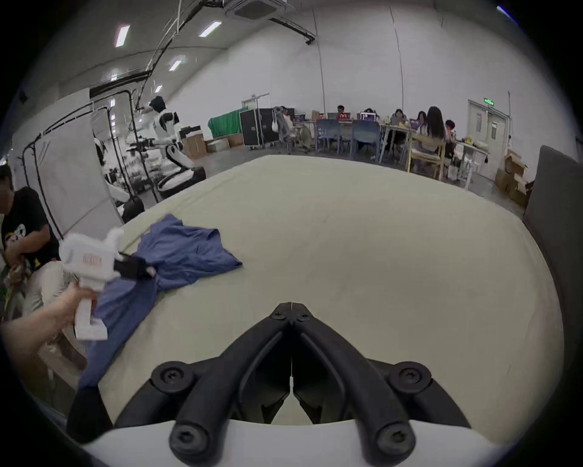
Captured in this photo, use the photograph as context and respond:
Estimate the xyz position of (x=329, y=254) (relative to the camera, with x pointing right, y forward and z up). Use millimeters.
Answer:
(85, 376, -47)

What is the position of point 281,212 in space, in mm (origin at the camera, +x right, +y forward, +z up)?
(-31, 544, 66)

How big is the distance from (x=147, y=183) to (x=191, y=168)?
2.250m

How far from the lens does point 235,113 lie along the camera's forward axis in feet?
22.267

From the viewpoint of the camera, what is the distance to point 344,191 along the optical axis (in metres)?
0.644

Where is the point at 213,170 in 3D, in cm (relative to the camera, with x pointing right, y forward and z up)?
(-175.6, 347.9, 141.9)

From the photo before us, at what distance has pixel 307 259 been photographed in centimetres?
37.3

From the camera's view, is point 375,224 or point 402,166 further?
point 402,166

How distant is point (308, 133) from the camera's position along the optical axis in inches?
145.13

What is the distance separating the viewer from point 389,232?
42.0 cm

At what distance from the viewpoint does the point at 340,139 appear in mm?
3089

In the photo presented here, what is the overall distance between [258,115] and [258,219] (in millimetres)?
5129

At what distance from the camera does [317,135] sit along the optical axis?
3.130 metres

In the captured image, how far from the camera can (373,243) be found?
1.289 ft

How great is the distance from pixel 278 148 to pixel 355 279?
5.320 m

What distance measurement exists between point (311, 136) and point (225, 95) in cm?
678.4

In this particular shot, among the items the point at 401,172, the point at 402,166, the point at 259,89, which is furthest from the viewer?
the point at 259,89

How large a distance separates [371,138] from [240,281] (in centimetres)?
296.3

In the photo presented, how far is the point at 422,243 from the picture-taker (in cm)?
37.0

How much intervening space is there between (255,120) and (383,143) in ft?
11.888

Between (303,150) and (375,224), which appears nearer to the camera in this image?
(375,224)

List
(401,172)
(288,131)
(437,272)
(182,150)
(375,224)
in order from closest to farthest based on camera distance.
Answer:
(437,272)
(375,224)
(401,172)
(182,150)
(288,131)
